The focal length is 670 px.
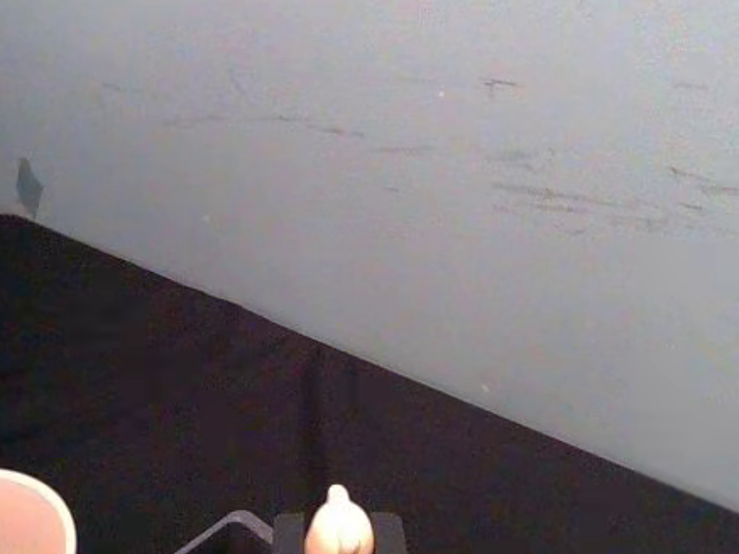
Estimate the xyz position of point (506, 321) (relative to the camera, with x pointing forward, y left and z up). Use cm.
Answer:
(44.8, -8.9, -3.0)

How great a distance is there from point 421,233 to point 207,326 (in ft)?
0.712

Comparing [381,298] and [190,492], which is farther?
[381,298]

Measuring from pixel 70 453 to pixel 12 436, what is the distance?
0.161 ft

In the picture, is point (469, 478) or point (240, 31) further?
point (240, 31)

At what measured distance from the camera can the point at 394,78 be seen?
1.439 ft

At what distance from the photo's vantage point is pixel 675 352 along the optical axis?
1.275 feet

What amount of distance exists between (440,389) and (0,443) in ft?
1.025

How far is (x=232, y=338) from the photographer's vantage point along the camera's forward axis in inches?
21.71

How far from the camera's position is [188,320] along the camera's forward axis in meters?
0.579

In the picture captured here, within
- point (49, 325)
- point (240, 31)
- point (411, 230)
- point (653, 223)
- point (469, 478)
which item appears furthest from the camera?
point (49, 325)

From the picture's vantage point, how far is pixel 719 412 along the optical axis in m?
0.385

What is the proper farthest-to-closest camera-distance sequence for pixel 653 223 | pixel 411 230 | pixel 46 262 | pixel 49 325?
1. pixel 46 262
2. pixel 49 325
3. pixel 411 230
4. pixel 653 223

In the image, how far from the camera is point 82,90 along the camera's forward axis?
65.4cm

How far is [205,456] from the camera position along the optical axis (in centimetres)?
41.3

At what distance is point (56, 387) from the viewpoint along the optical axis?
481 mm

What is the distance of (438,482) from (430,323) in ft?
0.411

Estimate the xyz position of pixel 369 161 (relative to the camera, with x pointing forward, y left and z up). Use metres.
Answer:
(0.472, 0.001, 0.080)

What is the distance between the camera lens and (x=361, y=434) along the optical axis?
0.439 m

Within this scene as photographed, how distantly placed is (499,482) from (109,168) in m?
0.499

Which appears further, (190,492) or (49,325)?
(49,325)

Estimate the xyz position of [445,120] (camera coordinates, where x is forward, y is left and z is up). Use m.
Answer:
(0.427, -0.046, 0.096)

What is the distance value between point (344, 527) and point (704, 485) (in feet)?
1.115
